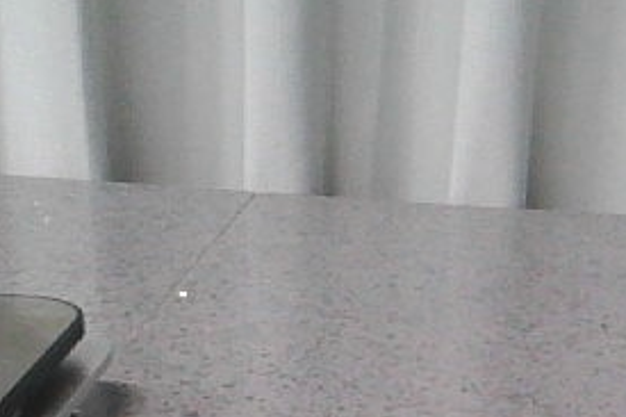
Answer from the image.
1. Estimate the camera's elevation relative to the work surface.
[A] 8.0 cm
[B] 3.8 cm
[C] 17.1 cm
C
